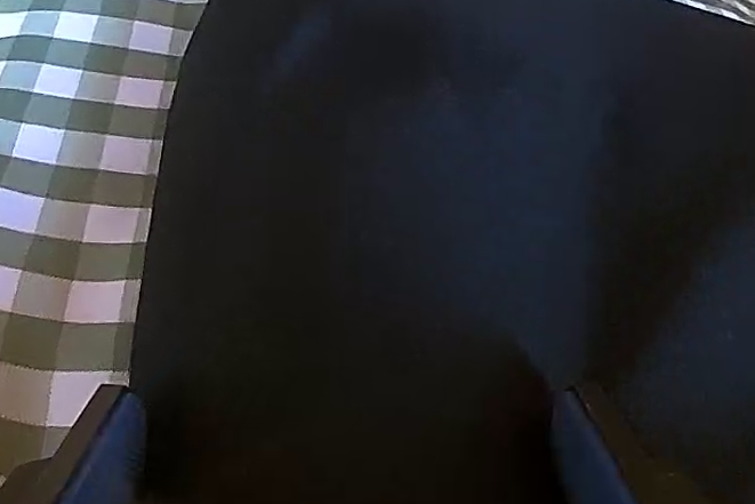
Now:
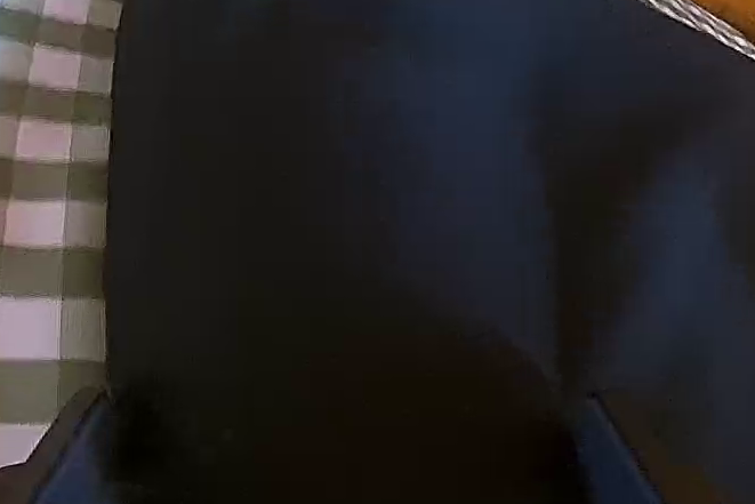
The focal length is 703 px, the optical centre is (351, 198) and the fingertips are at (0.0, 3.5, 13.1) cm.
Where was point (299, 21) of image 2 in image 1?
[349, 85]
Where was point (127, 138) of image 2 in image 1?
[167, 207]
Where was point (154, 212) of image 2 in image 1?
[189, 273]
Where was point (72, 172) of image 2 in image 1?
[133, 252]
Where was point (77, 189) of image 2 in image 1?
[135, 268]
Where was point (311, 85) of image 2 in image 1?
[357, 148]
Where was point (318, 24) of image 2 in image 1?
[368, 86]
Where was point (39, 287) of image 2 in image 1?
[92, 361]
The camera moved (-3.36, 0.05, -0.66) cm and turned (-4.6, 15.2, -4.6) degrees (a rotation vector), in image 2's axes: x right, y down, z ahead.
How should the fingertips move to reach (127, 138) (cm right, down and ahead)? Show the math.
In image 1: (167, 207)
Lens distortion: small
With the camera's turn undone = (167, 207) rotated by (4.6, -15.2, 4.6) degrees = (-51, 123)
Parallax in x = -51 - 127 = -178 px
Pixels from centre = -51 - 351 = -402 px
Depth = (focal length * move right - pixels from centre * move ahead) / parallax = (703 * (-3.36) - (-402) * (-0.66)) / (-178) = (-2362.08 - 265.32) / (-178) = -2627.4 / (-178) = 14.8 cm
Right of the camera ≈ -4.9 cm
Down from the camera ≈ -1.3 cm
From the fingertips = (right, down, depth) - fingertips = (-4.9, -1.3, 14.8) - (0.0, 3.5, 13.1) = (-4.9, -4.8, 1.7) cm
Would the fingertips close on that exact spot? no
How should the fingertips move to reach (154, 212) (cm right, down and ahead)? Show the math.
In image 1: (189, 273)
Lens distortion: small
With the camera's turn undone = (189, 273) rotated by (4.6, -15.2, 4.6) degrees = (-28, 198)
Parallax in x = -28 - 154 = -182 px
Pixels from centre = -28 - 351 = -379 px
Depth = (focal length * move right - pixels from centre * move ahead) / parallax = (703 * (-3.36) - (-379) * (-0.66)) / (-182) = (-2362.08 - 250.14) / (-182) = -2612.22 / (-182) = 14.4 cm
Right of the camera = (x - centre x) * depth / focal length = (154 - 351) * 14.4 / 703 = -4.0 cm
Down from the camera = (y - centre y) * depth / focal length = (212 - 198) * 14.4 / 703 = 0.3 cm
From the fingertips = (right, down, depth) - fingertips = (-4.0, 0.3, 14.4) - (0.0, 3.5, 13.1) = (-4.0, -3.2, 1.3) cm
Would the fingertips close on that exact spot? no
